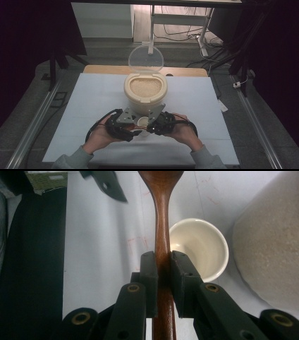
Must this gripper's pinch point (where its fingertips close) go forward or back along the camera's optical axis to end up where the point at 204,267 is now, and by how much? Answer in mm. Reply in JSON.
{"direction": "forward", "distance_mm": 57}

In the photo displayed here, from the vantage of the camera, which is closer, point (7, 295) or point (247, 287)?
point (247, 287)

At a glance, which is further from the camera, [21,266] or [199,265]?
[21,266]

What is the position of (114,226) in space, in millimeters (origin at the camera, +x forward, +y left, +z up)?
(214, 49, 41)

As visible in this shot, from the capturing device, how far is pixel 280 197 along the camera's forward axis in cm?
13.2

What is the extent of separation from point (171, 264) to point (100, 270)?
0.427ft

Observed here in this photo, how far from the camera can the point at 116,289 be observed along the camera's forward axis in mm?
192

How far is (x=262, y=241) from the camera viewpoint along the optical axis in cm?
14.6

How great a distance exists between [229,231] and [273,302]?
0.107m

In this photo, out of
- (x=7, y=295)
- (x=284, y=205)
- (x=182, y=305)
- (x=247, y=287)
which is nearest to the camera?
(x=182, y=305)

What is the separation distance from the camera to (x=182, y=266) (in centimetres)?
8.1

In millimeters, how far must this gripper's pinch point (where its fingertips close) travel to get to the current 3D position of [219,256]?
71

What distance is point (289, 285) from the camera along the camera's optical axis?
0.440ft

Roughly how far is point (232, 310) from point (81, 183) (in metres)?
0.250

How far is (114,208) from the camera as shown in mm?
221

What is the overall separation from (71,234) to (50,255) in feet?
0.280

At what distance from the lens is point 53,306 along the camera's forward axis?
237 millimetres

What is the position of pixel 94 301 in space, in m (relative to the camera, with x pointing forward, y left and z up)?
(0.187, 0.067, -0.056)

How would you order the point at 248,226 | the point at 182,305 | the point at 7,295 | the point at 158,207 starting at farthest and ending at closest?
the point at 7,295, the point at 248,226, the point at 158,207, the point at 182,305

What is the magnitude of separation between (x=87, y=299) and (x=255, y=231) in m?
0.204

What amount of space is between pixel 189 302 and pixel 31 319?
26.1cm

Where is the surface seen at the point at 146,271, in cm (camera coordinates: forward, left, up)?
(7.8, 0.1, -0.8)

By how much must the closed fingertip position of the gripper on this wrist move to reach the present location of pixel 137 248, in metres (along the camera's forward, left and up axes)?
(0.097, 0.025, 0.019)

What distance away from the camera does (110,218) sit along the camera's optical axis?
217mm

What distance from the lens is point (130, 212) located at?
222mm

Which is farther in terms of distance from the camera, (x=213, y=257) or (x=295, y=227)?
(x=213, y=257)

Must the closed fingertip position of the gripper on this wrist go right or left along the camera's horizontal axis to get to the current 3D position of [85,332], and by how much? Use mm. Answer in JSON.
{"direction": "left", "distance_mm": 30}
